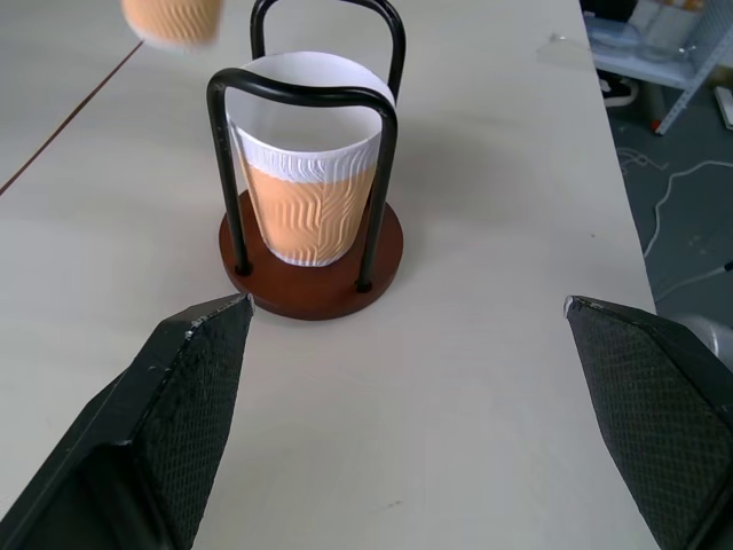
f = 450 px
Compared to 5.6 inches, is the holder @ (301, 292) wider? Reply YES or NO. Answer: NO
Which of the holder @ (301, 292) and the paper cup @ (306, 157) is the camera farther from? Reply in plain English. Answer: Looks like the holder.
